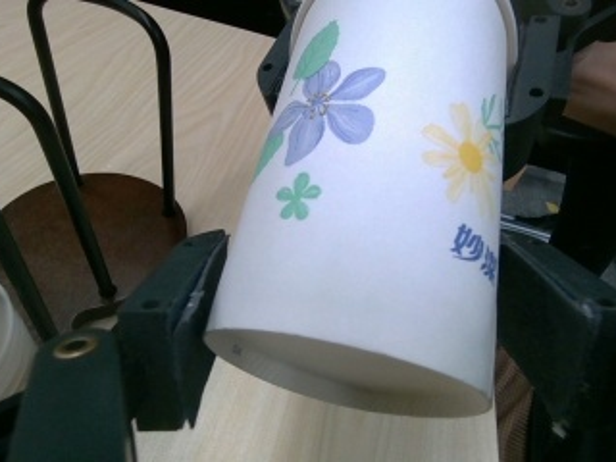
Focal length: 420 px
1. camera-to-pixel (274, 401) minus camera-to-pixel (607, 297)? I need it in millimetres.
~142 millimeters
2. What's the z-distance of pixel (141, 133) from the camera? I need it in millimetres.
~333 millimeters
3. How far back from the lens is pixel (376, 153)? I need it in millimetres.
~70 millimeters
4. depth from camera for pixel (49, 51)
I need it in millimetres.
~211 millimeters
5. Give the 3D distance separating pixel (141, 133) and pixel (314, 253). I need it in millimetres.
~304 millimeters
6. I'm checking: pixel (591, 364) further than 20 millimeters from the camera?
Yep
